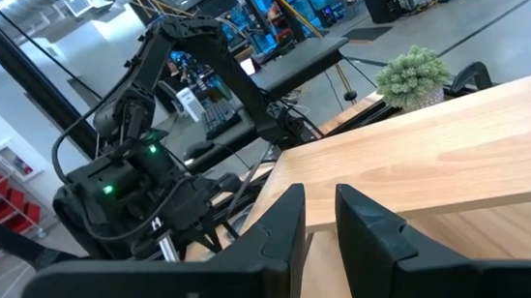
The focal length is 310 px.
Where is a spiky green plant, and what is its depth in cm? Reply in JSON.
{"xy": [417, 73], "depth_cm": 64.8}
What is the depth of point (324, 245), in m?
0.54
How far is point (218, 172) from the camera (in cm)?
109.4
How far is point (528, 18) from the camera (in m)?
2.68
